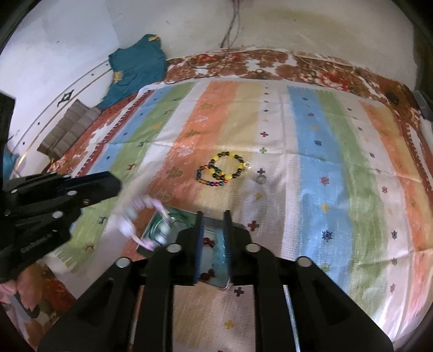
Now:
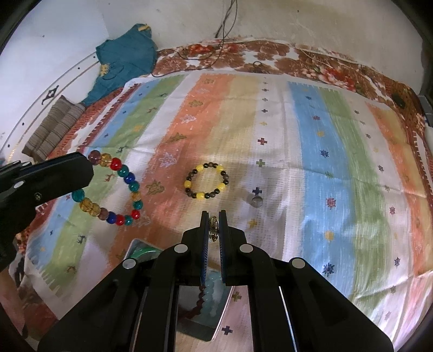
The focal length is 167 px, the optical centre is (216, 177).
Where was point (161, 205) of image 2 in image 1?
[180, 185]
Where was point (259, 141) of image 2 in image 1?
[261, 134]
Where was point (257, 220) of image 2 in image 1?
[262, 193]
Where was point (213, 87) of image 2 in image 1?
[221, 92]
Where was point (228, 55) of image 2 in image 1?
[232, 64]
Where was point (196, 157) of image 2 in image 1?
[209, 148]
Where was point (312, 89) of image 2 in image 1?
[309, 91]
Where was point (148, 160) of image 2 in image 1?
[168, 151]
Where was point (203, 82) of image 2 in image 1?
[212, 88]
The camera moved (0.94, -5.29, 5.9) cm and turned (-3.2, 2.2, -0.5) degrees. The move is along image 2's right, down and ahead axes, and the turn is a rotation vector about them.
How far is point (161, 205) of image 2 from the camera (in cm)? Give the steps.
In image 1: (180, 185)
Lens distortion: small
Corrected for the turn = (180, 185) rotated by (3.2, -2.2, 0.5) degrees = (173, 175)
Parallax in y = 175 - 205 = -30 px
Pixels from centre = 175 - 177 = -2 px
Depth = (focal length * move down - pixels from centre * move ahead) / parallax = (167 * (-5.29) - (-2) * 5.9) / (-30) = (-883.43 - (-11.8)) / (-30) = -871.63 / (-30) = 29.1 cm
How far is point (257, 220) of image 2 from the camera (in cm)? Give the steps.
In image 1: (262, 193)
Lens distortion: small
Corrected for the turn = (262, 193) rotated by (3.2, -2.2, 0.5) degrees = (255, 184)
Parallax in y = 184 - 220 = -36 px
Pixels from centre = 184 - 177 = 7 px
Depth = (focal length * move down - pixels from centre * move ahead) / parallax = (167 * (-5.29) - 7 * 5.9) / (-36) = (-883.43 - 41.3) / (-36) = -924.73 / (-36) = 25.7 cm
